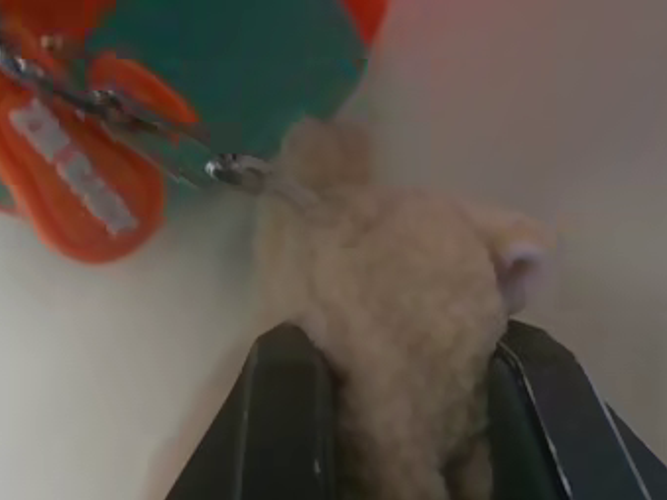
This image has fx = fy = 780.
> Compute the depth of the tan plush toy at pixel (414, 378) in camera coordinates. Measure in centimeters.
7.8 cm
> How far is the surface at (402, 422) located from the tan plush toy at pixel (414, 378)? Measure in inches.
0.2 in
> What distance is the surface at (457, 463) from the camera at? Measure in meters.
0.079 m
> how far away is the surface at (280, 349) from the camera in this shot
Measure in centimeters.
7.6 cm
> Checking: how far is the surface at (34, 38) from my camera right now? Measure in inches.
3.0 in
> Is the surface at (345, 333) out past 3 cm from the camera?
yes
